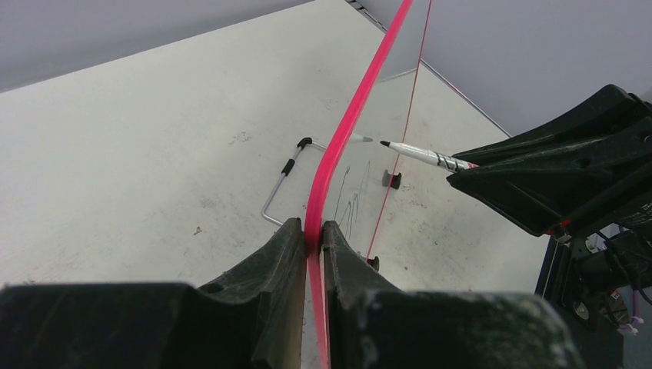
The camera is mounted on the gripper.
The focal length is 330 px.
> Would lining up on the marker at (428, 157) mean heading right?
yes
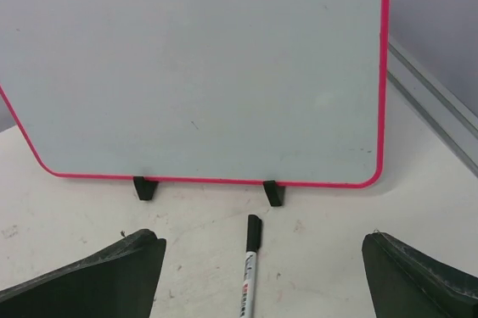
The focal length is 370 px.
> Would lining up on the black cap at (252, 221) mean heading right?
no
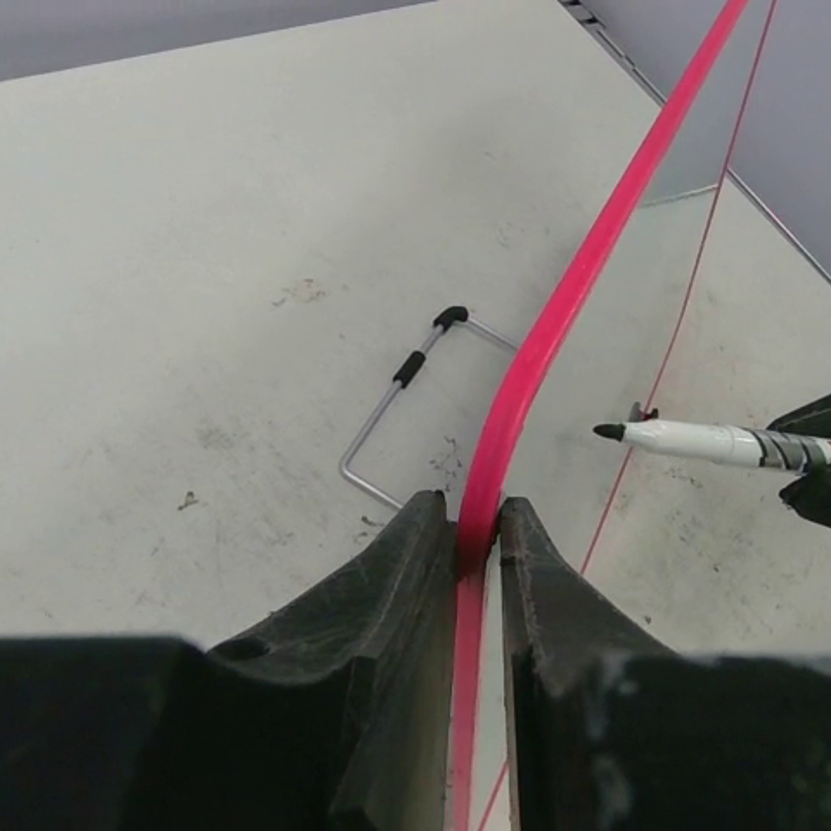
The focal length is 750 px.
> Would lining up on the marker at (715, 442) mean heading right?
yes
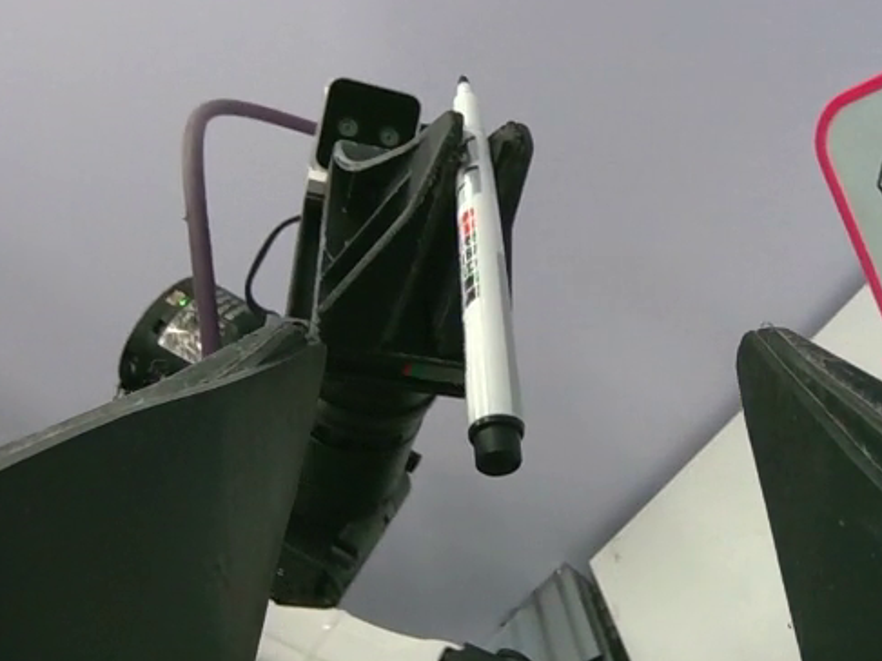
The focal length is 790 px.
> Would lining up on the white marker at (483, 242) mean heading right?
no
